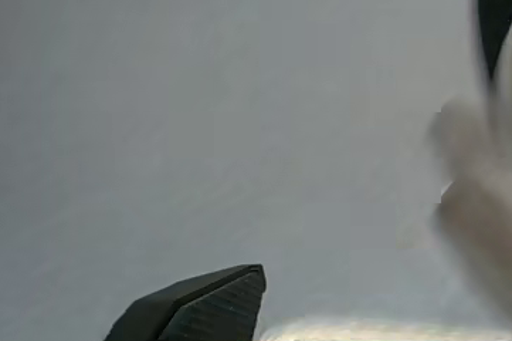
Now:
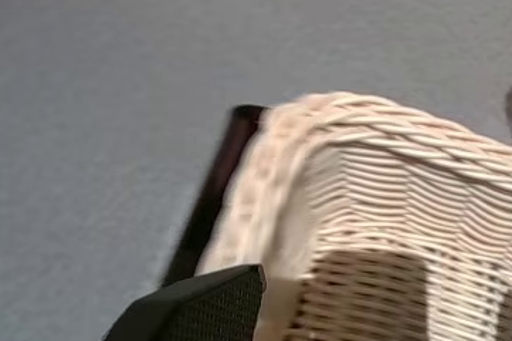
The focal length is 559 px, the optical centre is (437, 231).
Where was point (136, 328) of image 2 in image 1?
on the gripper
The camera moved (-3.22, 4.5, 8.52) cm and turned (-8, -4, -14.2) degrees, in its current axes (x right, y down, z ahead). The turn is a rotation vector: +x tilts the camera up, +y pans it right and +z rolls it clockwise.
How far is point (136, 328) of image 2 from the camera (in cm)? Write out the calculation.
Match in image 1: it moves with the camera, so can't triangulate
Estimated depth ≈ 7.6 cm
